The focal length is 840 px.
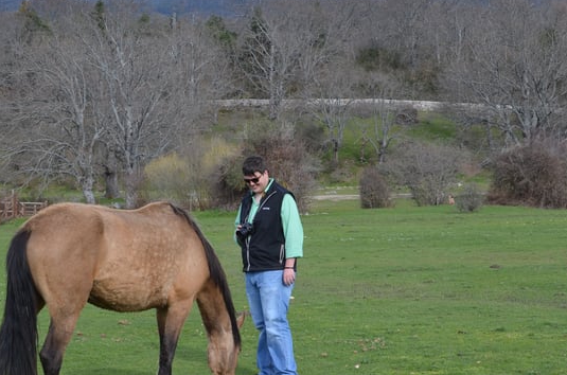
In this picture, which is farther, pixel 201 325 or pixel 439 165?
pixel 439 165

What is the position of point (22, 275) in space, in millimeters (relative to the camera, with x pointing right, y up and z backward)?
(-2214, -751, -7107)

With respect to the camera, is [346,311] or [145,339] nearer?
[145,339]

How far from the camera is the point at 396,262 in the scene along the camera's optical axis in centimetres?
2186

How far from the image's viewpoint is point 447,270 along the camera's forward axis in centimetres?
1985

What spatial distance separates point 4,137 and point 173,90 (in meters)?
13.3

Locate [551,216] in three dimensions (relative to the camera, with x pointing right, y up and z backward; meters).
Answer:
(10.86, -1.18, -34.09)

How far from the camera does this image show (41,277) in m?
7.14

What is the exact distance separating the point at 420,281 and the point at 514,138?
154 feet

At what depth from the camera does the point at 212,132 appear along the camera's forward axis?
65799mm

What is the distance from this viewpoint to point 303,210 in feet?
134

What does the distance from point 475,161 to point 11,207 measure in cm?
3598

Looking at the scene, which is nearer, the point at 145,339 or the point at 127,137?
the point at 145,339

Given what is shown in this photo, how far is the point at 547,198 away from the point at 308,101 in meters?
35.1

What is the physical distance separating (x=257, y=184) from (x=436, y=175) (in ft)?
116

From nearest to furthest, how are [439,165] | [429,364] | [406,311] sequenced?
[429,364]
[406,311]
[439,165]

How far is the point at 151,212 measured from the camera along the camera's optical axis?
26.4 ft

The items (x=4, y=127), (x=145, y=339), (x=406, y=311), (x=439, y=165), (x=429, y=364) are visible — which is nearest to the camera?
(x=429, y=364)

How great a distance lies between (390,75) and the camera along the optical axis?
79946mm

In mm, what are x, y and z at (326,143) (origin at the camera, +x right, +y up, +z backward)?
(3699, 3744, -71662)

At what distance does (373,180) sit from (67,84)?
21367 millimetres

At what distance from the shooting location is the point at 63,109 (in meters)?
53.3

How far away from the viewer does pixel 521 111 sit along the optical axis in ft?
212
